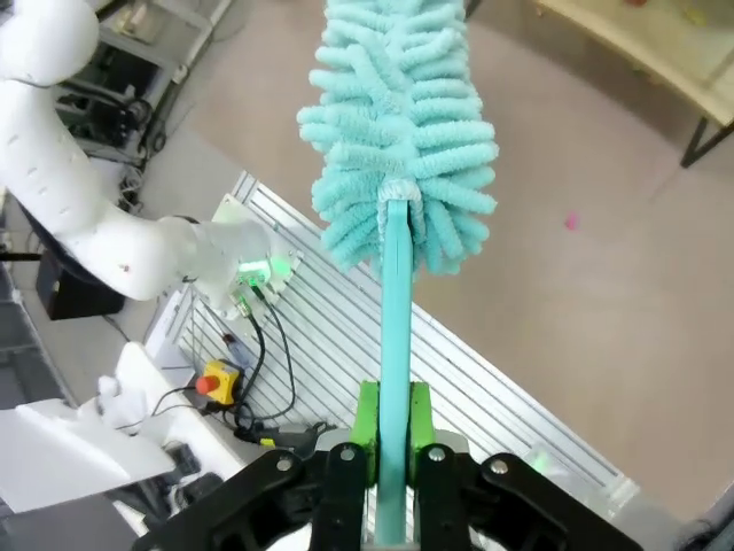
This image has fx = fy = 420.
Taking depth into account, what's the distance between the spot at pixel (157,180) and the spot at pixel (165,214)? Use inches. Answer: 8.3 in
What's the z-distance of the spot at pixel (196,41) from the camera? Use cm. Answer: 185.8 cm
